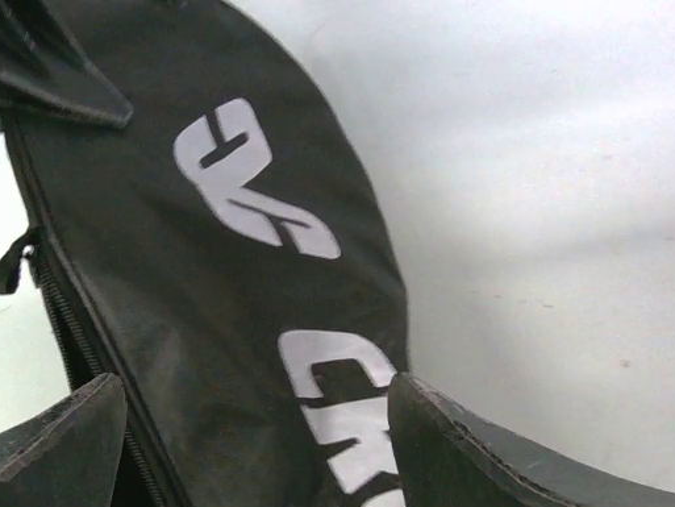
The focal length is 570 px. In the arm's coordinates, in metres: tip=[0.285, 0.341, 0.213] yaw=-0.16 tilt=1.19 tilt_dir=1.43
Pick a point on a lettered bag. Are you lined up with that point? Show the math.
Lettered bag: pixel (259, 290)
Going straight down, the gripper lands at: (267, 430)
Error right in the picture ~ -0.004 m
Error up in the picture ~ 0.066 m
Picture right, in the arm's axes = (cos(yaw), sin(yaw)) = (cos(-0.16), sin(-0.16)) = (0.987, -0.159)
Picture up, in the arm's axes = (-sin(yaw), cos(yaw)) = (0.159, 0.987)
Move = error right * picture right + error up * picture up = -0.004 * (0.987, -0.159) + 0.066 * (0.159, 0.987) = (0.007, 0.066) m
Goal = tip + move = (0.285, 0.341) + (0.007, 0.066) = (0.292, 0.407) m
Distance to move = sqrt(0.007**2 + 0.066**2) = 0.066 m
Lined up (within 0.02 m)? 0.066 >= 0.02, so no
